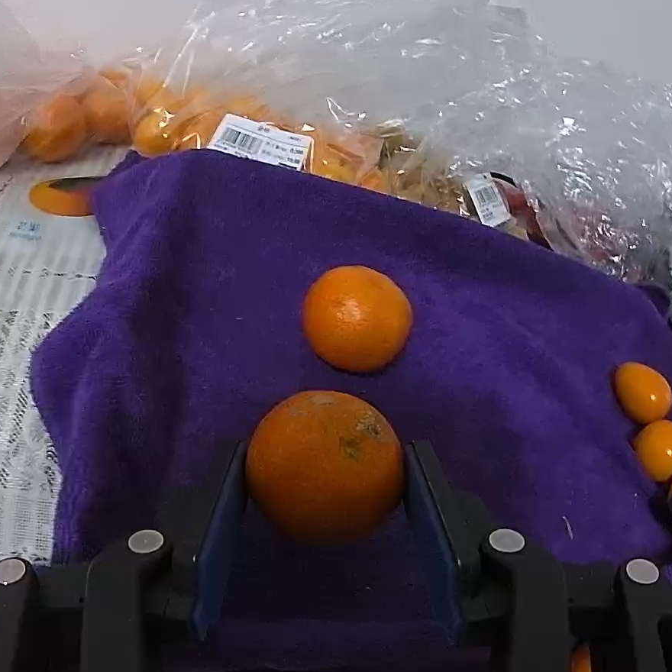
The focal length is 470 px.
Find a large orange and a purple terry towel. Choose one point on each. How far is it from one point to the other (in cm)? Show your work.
Large orange: pixel (355, 314), depth: about 17.1 cm
Purple terry towel: pixel (185, 341), depth: about 17.0 cm
Offset in the image plane: about 6.4 cm
Depth offset = 17.1 - 17.0 = 0.1 cm
Distance = sqrt(offset in the image plane^2 + depth offset^2) = sqrt(6.4^2 + 0.1^2) = 6.4 cm
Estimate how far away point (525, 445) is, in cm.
19.5
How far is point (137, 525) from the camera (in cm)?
10.9
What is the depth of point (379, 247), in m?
0.246
